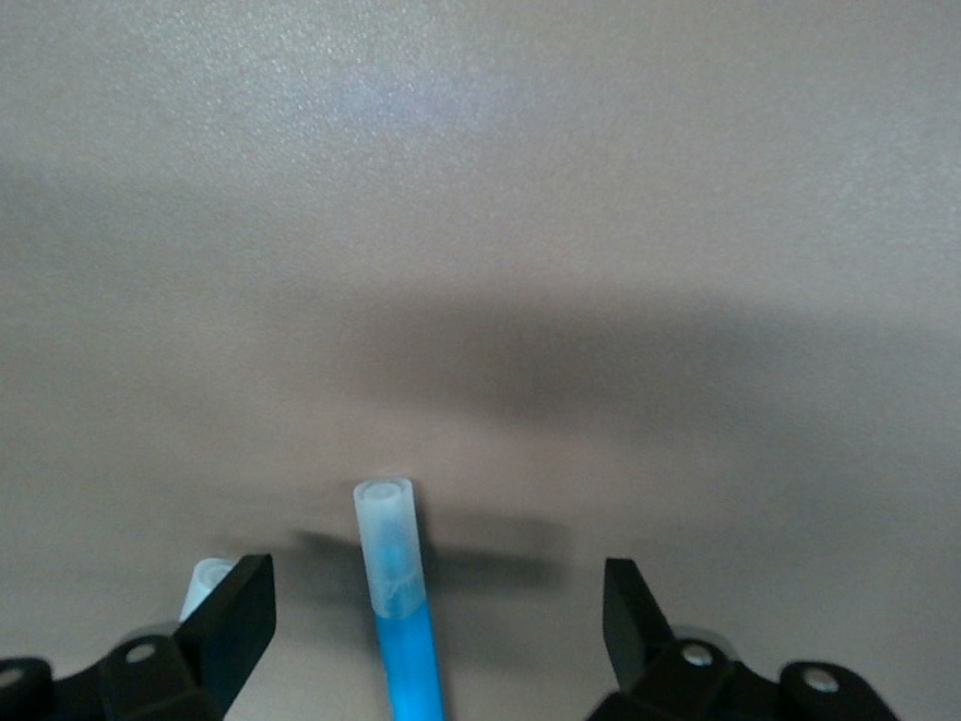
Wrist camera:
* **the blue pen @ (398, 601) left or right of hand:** Left.
